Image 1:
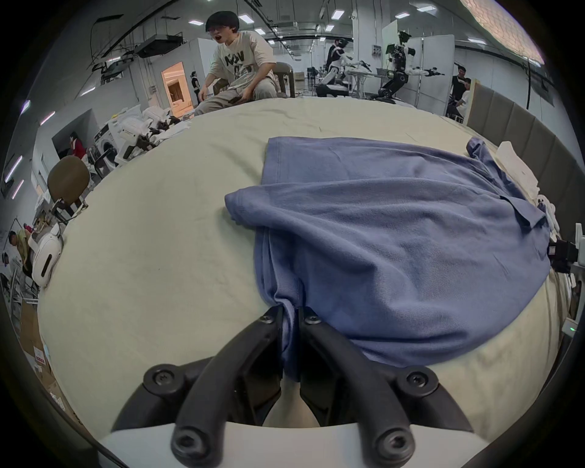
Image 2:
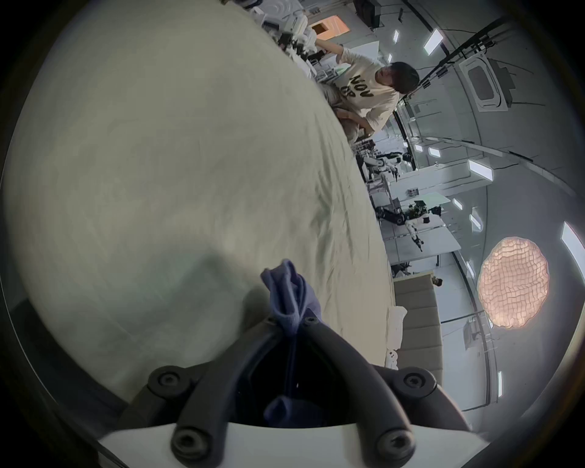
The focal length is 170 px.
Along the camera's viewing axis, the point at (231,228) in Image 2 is 11cm out.
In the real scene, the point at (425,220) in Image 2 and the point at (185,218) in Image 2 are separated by 306cm, point to point.
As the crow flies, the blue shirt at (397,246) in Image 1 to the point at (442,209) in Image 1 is 8cm.
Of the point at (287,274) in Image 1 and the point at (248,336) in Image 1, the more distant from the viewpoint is the point at (287,274) in Image 1.
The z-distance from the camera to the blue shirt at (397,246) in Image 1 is 12cm.
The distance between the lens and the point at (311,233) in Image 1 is 12cm.
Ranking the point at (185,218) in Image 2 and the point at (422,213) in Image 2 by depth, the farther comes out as the point at (422,213) in Image 2.
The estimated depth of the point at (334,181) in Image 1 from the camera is 17cm.
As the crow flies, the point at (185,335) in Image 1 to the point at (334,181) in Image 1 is 19cm.
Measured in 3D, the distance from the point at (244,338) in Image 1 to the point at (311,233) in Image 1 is 8cm.
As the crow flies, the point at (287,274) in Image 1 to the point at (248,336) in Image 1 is 5cm.
